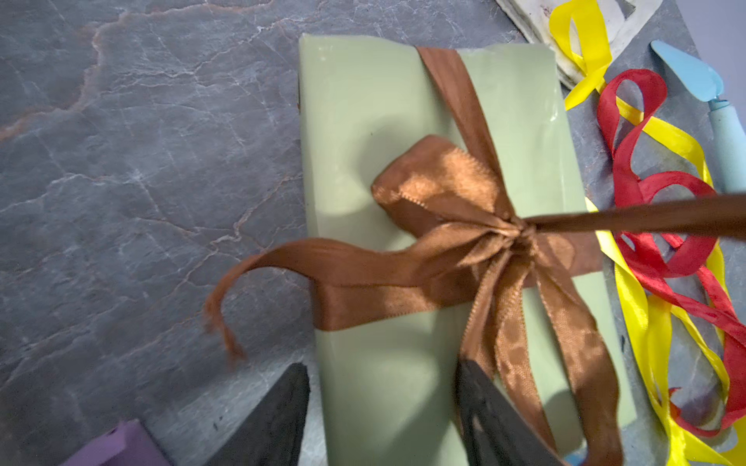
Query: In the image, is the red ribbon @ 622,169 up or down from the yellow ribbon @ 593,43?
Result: Down.
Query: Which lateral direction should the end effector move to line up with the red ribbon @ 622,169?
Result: Right.
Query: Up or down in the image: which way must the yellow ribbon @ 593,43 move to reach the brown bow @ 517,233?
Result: Down.
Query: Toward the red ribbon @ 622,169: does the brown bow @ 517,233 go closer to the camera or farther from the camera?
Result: Farther.
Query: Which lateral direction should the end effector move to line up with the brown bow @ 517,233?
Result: Right.
